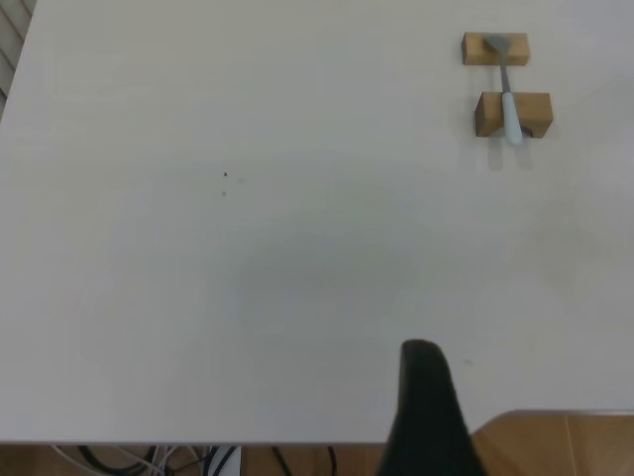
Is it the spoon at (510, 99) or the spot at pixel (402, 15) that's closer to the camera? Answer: the spoon at (510, 99)
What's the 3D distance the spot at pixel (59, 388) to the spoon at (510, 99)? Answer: 44 centimeters
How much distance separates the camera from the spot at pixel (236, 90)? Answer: 59 centimeters
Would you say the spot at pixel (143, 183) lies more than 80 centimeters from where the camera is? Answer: no
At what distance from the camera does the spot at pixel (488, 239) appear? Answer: 52 centimeters
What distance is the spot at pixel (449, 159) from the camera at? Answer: 56 centimeters
